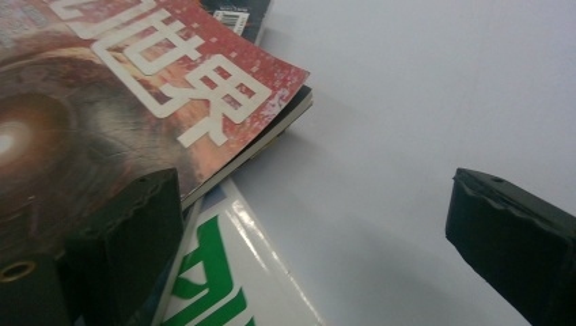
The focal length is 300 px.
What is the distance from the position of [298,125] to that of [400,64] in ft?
0.252

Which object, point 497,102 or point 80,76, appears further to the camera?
point 497,102

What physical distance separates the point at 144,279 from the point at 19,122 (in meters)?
0.098

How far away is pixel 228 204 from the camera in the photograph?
0.116 metres

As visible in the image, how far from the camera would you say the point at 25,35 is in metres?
0.144

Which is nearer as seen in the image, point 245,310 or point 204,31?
point 245,310

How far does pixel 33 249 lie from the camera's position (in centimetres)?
8.7

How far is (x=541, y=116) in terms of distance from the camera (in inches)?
6.13

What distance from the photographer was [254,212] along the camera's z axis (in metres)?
0.132

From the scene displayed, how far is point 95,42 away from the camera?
14.5 cm

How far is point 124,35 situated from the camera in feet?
0.485

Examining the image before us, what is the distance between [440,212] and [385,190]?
0.025 metres

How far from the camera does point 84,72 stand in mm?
136

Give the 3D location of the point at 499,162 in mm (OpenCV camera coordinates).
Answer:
(103, 0, 142)

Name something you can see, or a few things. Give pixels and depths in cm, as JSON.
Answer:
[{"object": "white-and-green book", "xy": [224, 285], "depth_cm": 10.1}, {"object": "red-brown magazine", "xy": [102, 102], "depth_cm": 11.4}]

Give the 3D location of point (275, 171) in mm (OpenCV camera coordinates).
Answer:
(-6, 5, 142)

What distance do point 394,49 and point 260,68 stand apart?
0.319 ft

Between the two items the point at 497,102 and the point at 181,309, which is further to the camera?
the point at 497,102
